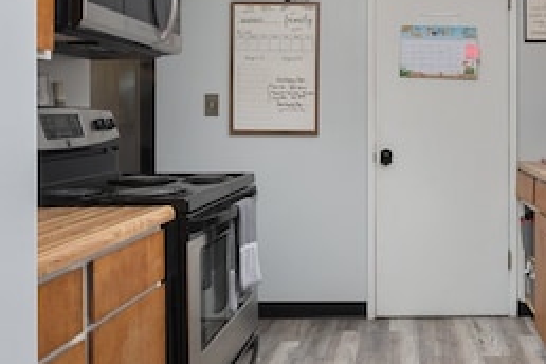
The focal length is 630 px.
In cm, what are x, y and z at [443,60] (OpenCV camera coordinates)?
(96, -69, 342)

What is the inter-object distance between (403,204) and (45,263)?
2.58 m

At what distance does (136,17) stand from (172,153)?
1752mm

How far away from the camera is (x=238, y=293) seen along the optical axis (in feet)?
8.01

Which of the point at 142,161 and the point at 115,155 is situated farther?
the point at 142,161

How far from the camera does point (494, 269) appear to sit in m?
3.46

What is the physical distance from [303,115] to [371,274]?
981 millimetres

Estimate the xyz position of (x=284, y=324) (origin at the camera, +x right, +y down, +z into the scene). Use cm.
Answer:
(9, 78, 367)

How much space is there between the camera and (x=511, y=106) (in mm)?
3365

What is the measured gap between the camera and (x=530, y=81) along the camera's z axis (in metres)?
3.34

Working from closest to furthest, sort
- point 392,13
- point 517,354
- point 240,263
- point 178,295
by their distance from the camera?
point 178,295 < point 240,263 < point 517,354 < point 392,13

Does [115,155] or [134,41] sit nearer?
[134,41]

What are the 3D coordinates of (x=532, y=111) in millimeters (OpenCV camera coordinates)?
(1465, -395, 3352)

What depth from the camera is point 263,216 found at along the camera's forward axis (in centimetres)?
374

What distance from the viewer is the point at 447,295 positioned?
3537 millimetres

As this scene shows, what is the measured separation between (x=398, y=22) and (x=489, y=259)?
145 cm

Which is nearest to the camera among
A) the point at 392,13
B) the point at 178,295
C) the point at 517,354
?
the point at 178,295

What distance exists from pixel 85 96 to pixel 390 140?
1.61 meters

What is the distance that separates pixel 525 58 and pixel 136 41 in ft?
7.30

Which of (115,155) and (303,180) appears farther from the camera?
(303,180)

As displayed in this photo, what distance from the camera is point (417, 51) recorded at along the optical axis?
345 centimetres

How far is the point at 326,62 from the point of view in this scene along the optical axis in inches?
141

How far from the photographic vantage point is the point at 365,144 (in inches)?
141
